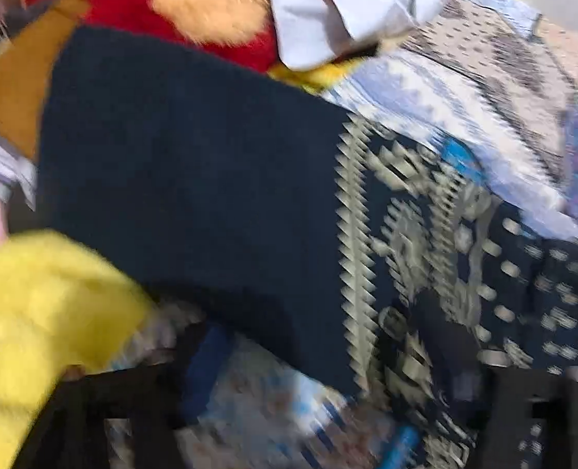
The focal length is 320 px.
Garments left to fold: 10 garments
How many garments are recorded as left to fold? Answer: There are 10 garments left to fold.
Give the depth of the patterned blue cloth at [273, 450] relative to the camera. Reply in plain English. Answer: I'd say 9.7 cm.
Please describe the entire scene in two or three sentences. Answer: A dark navy cloth with a cream patterned section lies across a pile of assorted fabrics. Yellow, red, white and patterned materials are visible around it. Dark, blurred gripper parts appear along the lower edge of the view.
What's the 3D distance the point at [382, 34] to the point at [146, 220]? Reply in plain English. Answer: I'd say 27.6 cm.
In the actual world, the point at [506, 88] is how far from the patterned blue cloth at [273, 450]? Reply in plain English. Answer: 37.6 cm
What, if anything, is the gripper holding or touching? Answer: The gripper appears to be at the dark cloth with the cream pattern, although the blur makes it unclear whether it is gripping it.
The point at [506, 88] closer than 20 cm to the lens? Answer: No.
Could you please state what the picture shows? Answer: The picture shows a close view of a dark, partly patterned cloth among a jumble of colourful fabrics.
